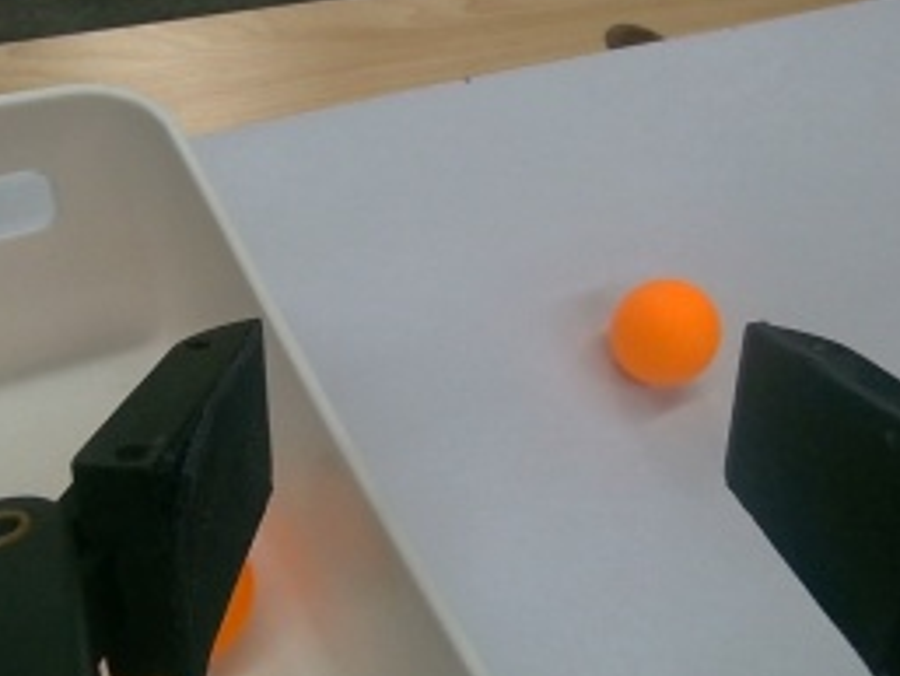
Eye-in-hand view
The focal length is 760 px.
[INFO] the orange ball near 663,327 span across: 0.039 m.
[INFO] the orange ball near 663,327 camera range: 0.276 m.
